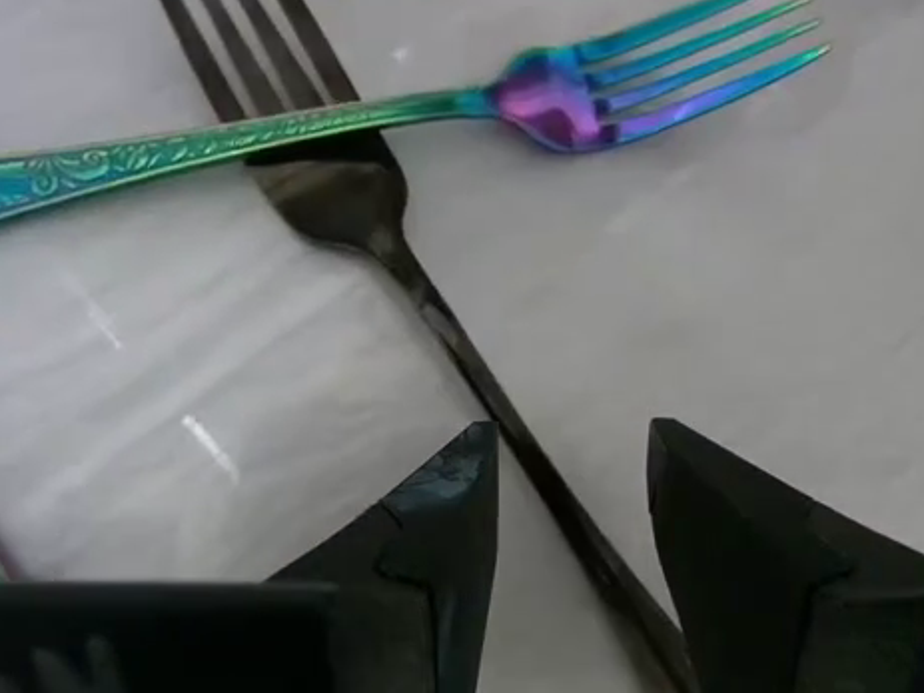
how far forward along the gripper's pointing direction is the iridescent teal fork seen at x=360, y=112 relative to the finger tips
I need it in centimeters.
3.5 cm.
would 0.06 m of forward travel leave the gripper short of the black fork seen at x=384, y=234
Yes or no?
No.
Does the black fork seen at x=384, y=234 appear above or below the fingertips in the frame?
Above.
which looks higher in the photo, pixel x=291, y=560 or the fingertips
The fingertips.
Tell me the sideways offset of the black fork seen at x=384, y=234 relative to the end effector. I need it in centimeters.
3.3 cm to the left.
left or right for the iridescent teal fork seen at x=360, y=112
Left.
